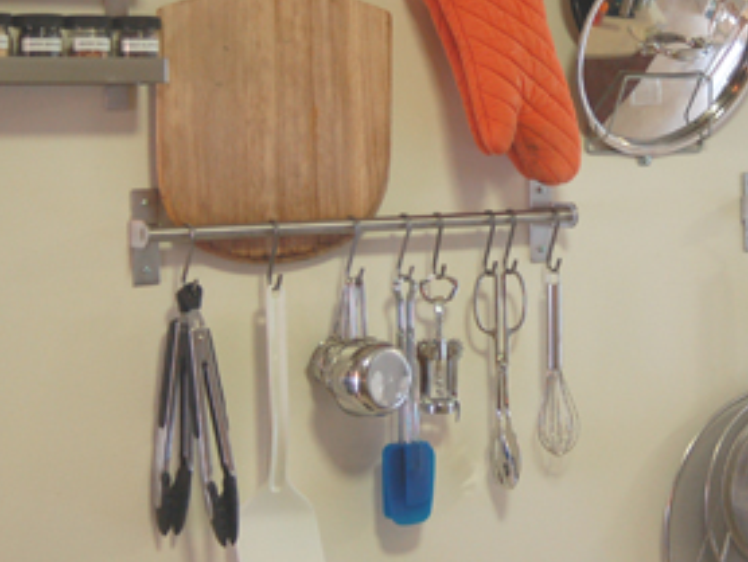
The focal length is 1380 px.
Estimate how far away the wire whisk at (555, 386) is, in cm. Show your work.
Endpoints: (558, 269), (558, 459)
Real size ≈ 22.6 cm
Size in the image = 459 - 269 = 190 px
Depth = focal length * real size / size in the image = 1380 * 22.6 / 190 = 164.1 cm
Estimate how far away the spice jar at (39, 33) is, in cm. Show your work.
Endpoints: (17, 35), (63, 35)
Real size ≈ 4.2 cm
Size in the image = 63 - 17 = 46 px
Depth = focal length * real size / size in the image = 1380 * 4.2 / 46 = 126.0 cm
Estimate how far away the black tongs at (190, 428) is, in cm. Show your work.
Endpoints: (183, 282), (183, 528)
Real size ≈ 24.6 cm
Size in the image = 528 - 282 = 246 px
Depth = focal length * real size / size in the image = 1380 * 24.6 / 246 = 138.0 cm
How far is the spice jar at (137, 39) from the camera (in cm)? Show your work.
Endpoints: (114, 36), (160, 36)
Real size ≈ 4.3 cm
Size in the image = 160 - 114 = 46 px
Depth = focal length * real size / size in the image = 1380 * 4.3 / 46 = 129.0 cm
